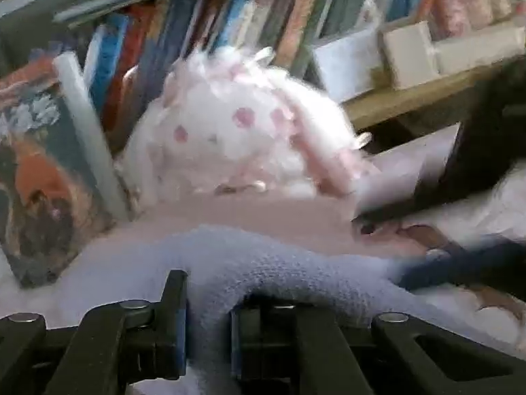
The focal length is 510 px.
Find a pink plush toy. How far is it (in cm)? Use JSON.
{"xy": [233, 122], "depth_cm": 45.7}
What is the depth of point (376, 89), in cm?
58.9
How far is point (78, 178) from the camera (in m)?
0.508
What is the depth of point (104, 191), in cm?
51.1
